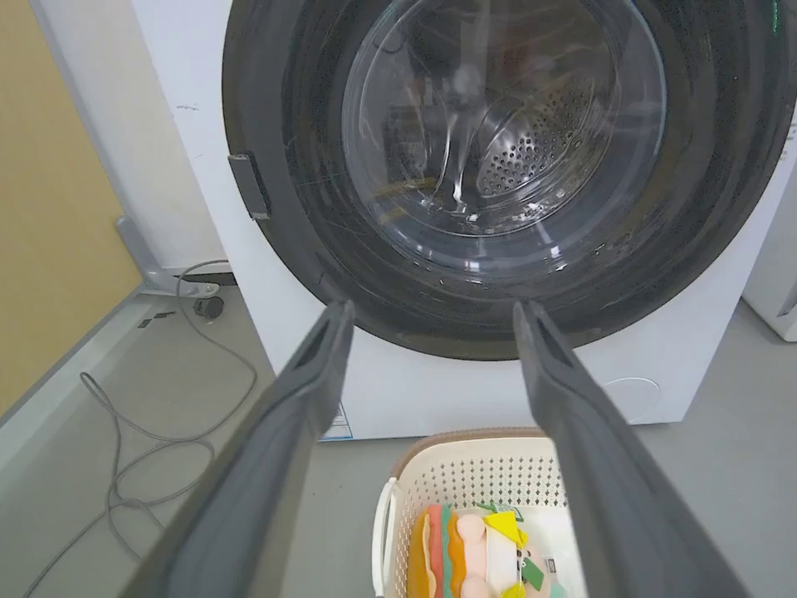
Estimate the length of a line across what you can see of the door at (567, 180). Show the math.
Real span ≈ 48.2 cm
Opposite edges: (236, 180), (770, 180)
Apparent span = 770 − 236 = 534 px
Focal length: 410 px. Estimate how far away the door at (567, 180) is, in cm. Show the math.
Depth = focal length × real span ÷ apparent span = 410 × 48.2 ÷ 534 = 37.0 cm
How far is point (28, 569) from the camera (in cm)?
53.8
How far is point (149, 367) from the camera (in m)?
0.871
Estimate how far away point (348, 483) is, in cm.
61.4
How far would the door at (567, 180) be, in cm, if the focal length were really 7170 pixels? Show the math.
Depth = focal length × real span ÷ apparent span = 7170 × 48.2 ÷ 534 = 647.2 cm
